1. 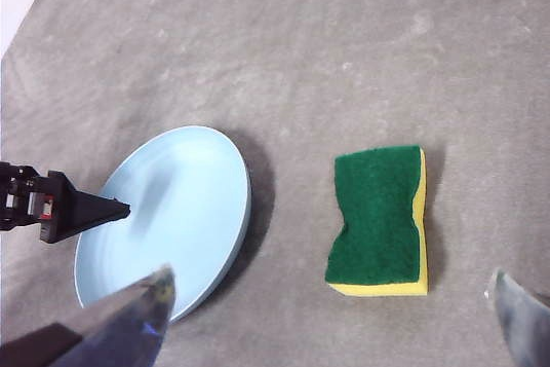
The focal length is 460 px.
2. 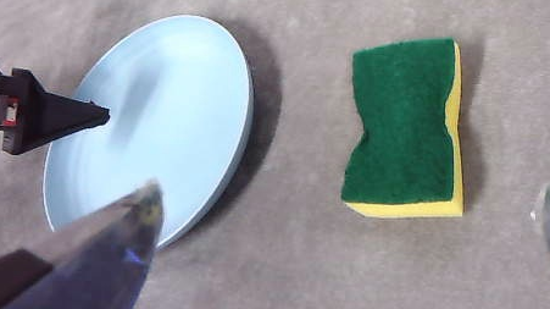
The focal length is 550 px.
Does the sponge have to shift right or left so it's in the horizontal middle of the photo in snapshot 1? Left.
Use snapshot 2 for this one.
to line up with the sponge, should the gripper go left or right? Right.
